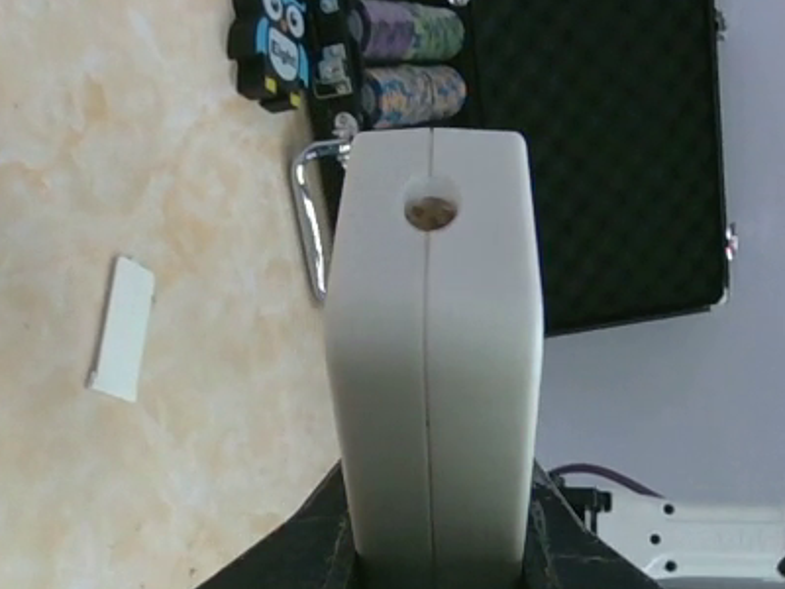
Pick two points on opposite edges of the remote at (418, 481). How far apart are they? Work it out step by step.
Actual size: about 1.9 cm
Opposite edges: (346, 481), (530, 481)
Size in pixels = 530 - 346 = 184 px
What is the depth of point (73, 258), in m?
0.35
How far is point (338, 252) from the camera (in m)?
0.08
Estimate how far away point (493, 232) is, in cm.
8.0
